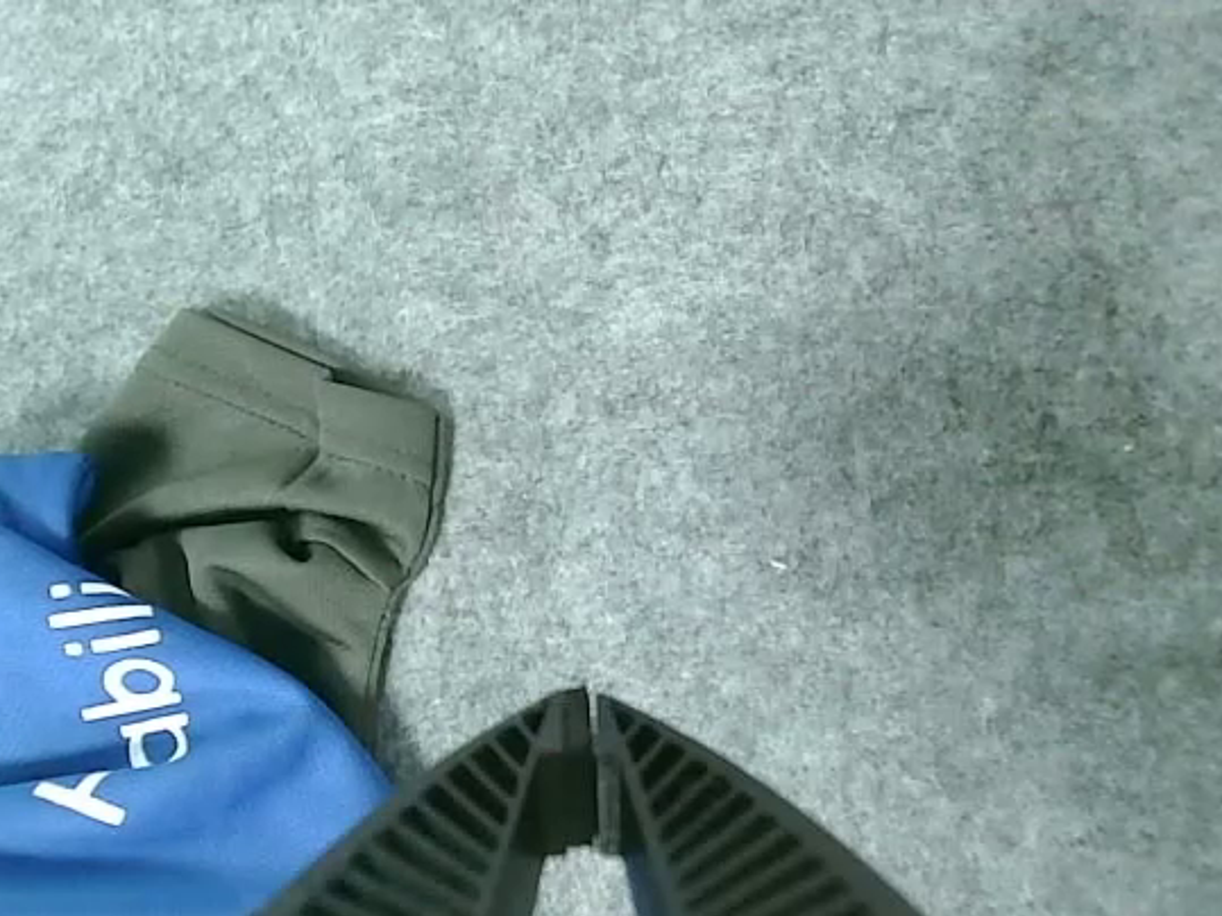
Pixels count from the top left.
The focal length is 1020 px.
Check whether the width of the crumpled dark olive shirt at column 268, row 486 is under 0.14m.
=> Yes.
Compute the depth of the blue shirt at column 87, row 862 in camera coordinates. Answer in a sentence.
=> It's 0.201m away.
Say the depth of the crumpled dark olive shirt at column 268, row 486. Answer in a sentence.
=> The depth is 0.225m.
